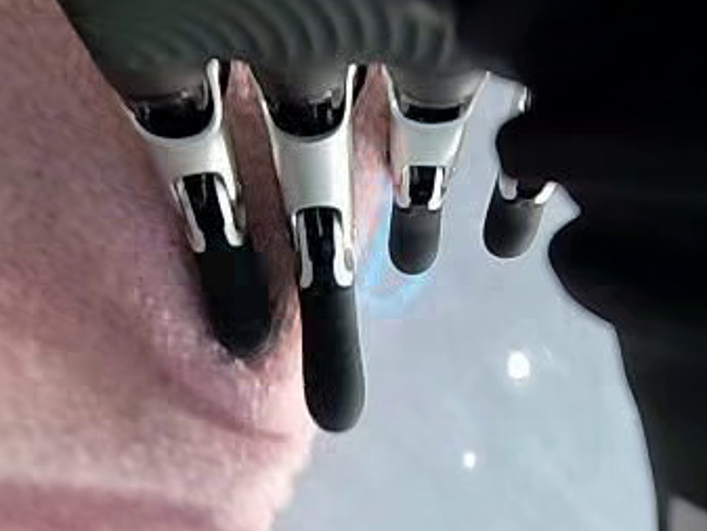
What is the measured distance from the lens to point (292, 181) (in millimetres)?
135

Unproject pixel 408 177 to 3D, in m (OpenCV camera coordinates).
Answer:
(0.012, -0.019, 0.147)

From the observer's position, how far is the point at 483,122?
0.813ft

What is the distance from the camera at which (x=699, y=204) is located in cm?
5.8

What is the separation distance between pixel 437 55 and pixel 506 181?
6.6 centimetres

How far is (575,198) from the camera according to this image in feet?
0.23

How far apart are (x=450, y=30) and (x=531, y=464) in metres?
0.32

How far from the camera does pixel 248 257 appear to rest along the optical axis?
0.475ft

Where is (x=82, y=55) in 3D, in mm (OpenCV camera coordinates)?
(-51, -39, 134)

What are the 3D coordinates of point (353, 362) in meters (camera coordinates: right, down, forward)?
(0.000, 0.023, 0.157)

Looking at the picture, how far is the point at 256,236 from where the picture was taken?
149 mm

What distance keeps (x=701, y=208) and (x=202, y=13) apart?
0.196 ft

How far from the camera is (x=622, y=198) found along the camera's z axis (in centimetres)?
6.3

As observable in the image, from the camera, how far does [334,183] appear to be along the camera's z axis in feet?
0.45

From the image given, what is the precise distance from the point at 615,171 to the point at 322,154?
76 mm

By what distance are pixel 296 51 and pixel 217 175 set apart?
0.05 m

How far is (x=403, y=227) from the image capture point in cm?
16.2

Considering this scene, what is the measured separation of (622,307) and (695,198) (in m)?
0.02
